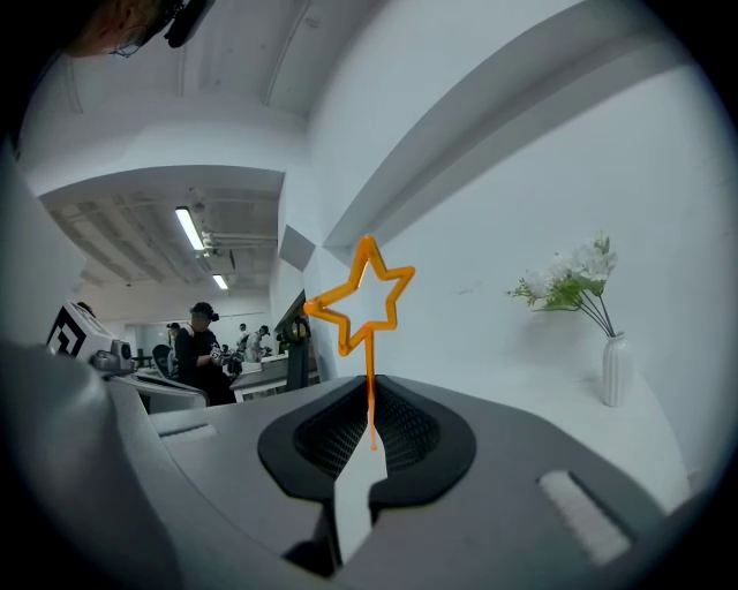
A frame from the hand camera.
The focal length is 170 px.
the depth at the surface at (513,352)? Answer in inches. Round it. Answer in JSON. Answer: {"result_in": 14}
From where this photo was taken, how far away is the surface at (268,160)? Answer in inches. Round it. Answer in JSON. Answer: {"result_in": 38}
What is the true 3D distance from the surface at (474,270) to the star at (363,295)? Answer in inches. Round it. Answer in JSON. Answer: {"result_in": 22}
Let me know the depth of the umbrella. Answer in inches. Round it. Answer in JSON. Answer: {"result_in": null}
